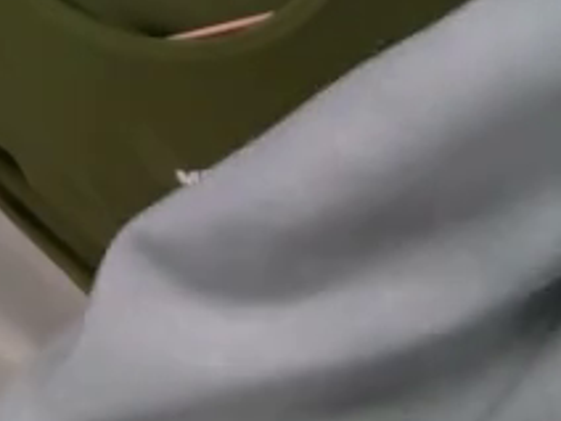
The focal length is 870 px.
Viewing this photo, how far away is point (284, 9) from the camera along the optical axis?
17.91 inches

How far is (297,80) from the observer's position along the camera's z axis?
1.624ft

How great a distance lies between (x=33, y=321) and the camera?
49.76 inches

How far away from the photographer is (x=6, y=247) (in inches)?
46.78

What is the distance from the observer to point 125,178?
578 millimetres

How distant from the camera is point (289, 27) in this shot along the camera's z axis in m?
0.46

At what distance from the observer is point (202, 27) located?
0.48 metres

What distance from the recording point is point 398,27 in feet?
1.50
